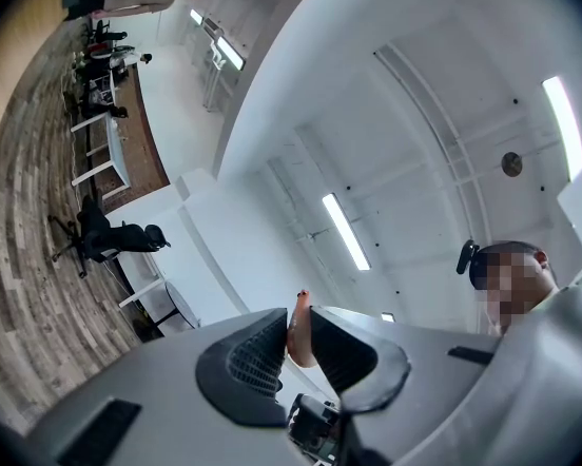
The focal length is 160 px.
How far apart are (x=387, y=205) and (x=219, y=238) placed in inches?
109.34

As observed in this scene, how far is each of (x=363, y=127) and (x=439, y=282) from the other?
267.7cm

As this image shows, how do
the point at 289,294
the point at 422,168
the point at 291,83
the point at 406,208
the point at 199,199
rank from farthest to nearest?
the point at 289,294, the point at 199,199, the point at 406,208, the point at 422,168, the point at 291,83

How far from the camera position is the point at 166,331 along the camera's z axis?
1985mm

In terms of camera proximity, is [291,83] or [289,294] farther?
[289,294]

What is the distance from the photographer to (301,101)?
169.7 cm

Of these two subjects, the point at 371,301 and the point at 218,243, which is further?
the point at 371,301

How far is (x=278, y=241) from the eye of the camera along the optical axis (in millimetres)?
3227

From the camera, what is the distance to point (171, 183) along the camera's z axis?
2366 mm

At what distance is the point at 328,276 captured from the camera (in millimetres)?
3301

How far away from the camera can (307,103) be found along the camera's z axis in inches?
70.63

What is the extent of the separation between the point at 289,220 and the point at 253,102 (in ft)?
7.523

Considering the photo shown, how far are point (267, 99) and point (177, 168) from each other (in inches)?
86.38

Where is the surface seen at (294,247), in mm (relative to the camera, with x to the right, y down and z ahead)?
(78, 307, 3386)

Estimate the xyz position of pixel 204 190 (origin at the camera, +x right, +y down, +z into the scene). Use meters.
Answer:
(-1.475, -0.717, 2.458)

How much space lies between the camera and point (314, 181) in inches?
104.09

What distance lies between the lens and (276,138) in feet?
7.700
